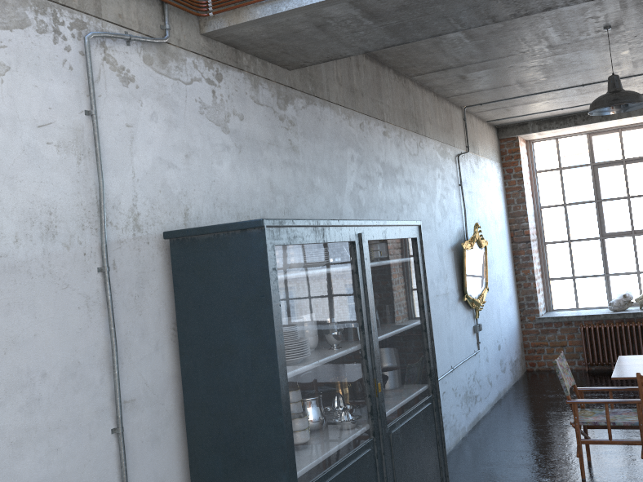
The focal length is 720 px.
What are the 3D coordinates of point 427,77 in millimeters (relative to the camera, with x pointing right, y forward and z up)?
(1137, 7678, 1752)

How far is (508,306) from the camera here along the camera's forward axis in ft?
35.6

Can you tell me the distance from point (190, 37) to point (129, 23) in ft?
1.70

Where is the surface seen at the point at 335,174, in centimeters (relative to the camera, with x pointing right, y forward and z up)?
(11, 559, 52)

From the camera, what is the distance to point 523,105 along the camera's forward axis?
992cm

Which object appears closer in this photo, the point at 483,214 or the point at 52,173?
the point at 52,173

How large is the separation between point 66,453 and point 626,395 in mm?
7945

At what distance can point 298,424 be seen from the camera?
3.48m

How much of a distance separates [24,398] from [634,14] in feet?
18.7

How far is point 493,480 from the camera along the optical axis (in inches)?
253

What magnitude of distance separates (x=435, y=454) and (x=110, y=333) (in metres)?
2.91

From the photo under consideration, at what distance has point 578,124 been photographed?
11.0 m

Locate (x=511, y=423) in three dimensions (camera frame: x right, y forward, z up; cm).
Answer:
(216, 834, -208)

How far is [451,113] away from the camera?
29.6 feet

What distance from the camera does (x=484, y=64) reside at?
7.40 meters

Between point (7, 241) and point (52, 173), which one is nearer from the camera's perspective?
point (7, 241)

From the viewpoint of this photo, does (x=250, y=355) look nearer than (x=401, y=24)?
Yes

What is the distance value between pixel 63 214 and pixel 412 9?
2.23m

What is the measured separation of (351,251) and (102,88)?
1.72m

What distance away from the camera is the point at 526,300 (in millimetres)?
11500

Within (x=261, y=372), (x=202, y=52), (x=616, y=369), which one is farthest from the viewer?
(x=616, y=369)

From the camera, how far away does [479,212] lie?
981 cm

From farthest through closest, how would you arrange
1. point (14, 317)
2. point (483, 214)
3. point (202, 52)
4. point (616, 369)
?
point (483, 214) > point (616, 369) > point (202, 52) > point (14, 317)
